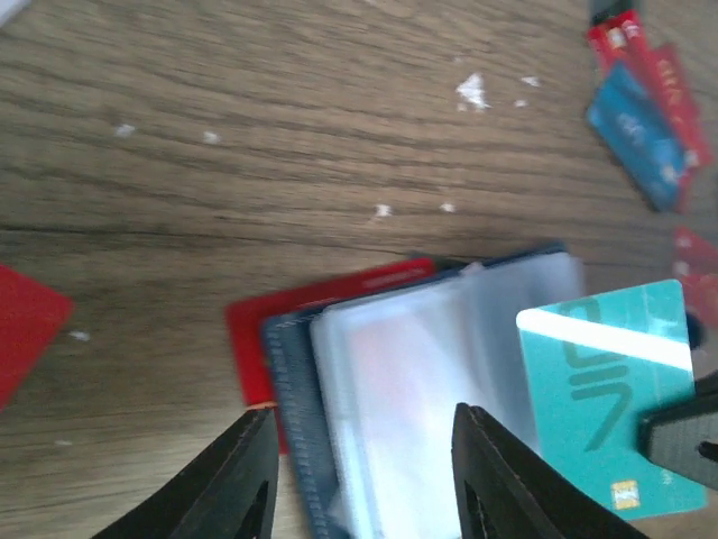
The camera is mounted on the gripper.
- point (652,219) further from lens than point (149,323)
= Yes
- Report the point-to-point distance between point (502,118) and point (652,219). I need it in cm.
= 13
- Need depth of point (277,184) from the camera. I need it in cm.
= 16
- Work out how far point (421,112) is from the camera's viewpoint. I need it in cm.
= 19
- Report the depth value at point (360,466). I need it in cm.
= 15
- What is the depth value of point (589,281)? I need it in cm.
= 23
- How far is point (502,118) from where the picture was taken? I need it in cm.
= 21
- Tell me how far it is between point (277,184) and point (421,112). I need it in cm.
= 7
